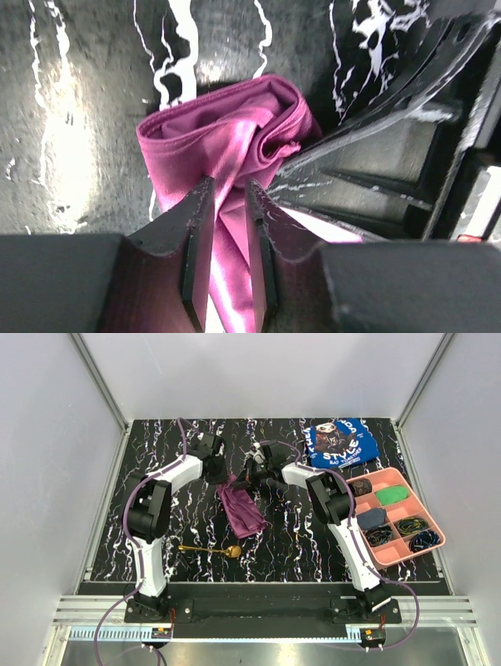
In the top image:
### What is the fingertip distance to the napkin @ (218, 137) in meters?
Around 0.025 m, I'd say.

